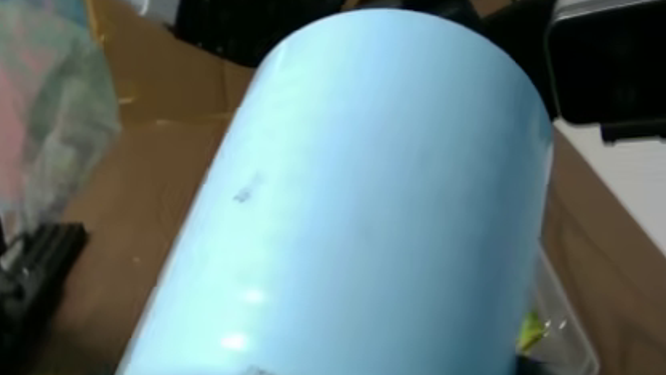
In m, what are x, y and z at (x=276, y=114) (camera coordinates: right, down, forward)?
(-0.011, -0.013, 0.096)

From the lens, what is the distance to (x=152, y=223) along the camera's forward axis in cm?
72.0

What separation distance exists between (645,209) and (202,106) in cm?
76.1

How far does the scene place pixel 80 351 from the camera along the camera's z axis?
52.4 centimetres

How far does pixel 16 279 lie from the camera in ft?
1.902

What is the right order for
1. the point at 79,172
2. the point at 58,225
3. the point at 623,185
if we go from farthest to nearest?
the point at 79,172, the point at 623,185, the point at 58,225

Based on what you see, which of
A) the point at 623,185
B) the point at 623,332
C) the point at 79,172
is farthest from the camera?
the point at 79,172

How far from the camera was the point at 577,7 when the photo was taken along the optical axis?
0.171 m

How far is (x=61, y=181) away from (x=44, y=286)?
575 millimetres

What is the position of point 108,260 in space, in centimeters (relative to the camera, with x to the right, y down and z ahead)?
(-29.2, 9.4, 65.4)

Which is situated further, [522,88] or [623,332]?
[623,332]

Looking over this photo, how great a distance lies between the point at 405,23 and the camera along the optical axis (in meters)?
0.102

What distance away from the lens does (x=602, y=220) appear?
0.733 m

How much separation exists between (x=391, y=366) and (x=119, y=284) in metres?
0.615

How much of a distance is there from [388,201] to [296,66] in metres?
0.038

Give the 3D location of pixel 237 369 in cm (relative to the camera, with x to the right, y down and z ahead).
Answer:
(-1.3, 2.4, 6.7)

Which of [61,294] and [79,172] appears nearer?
[61,294]

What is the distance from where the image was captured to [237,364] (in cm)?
6.8

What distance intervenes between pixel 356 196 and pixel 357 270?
0.038 ft

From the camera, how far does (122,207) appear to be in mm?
757

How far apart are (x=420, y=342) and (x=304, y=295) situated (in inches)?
0.69

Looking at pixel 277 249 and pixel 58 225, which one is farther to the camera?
pixel 58 225

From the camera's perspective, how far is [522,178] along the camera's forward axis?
0.094 m
